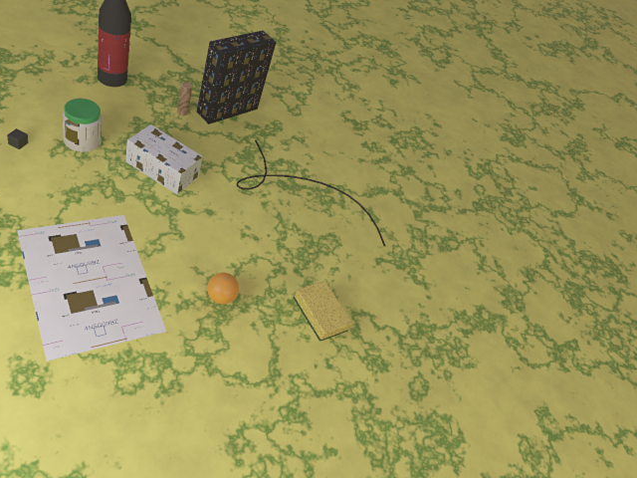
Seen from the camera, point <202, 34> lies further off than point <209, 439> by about 3 ft.
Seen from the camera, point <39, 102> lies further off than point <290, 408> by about 1 ft.
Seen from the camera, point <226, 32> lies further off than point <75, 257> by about 2 ft.
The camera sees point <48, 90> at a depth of 4 ft.
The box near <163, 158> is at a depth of 4 ft.
